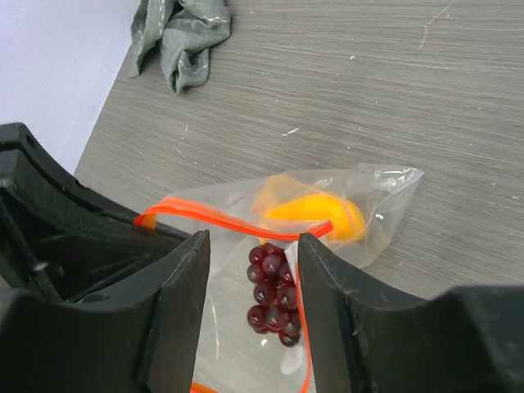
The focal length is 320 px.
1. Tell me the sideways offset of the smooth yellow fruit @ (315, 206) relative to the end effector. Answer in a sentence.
To line the gripper up with the smooth yellow fruit @ (315, 206), it needs to move 62 millimetres to the right.
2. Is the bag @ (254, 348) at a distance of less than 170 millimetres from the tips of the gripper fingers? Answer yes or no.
No.
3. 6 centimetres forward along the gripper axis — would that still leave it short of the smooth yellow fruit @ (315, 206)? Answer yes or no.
Yes.
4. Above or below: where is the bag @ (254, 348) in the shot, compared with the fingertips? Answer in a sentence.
In the shot, the bag @ (254, 348) is below the fingertips.
